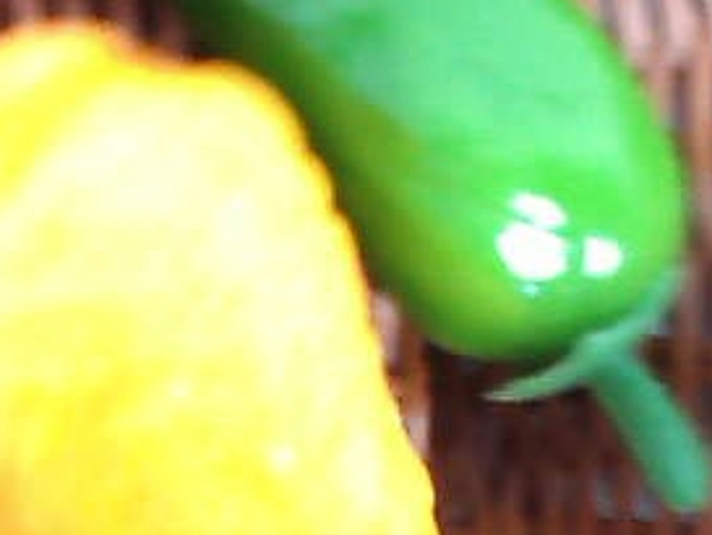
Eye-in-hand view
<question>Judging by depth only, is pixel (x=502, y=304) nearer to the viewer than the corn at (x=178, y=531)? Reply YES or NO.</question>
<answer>NO</answer>
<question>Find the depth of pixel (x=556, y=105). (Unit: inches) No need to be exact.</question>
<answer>Estimated at 4in.</answer>
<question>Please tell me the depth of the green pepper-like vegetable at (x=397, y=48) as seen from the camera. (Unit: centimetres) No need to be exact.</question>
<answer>Close to 11cm.</answer>
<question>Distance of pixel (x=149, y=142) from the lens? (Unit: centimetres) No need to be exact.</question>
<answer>About 9cm from the camera.</answer>
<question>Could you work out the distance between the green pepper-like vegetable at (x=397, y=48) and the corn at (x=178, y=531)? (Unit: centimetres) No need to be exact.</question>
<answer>roughly 5cm</answer>
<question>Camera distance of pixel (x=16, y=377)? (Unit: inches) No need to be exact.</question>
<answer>The camera is 3in from pixel (x=16, y=377).</answer>
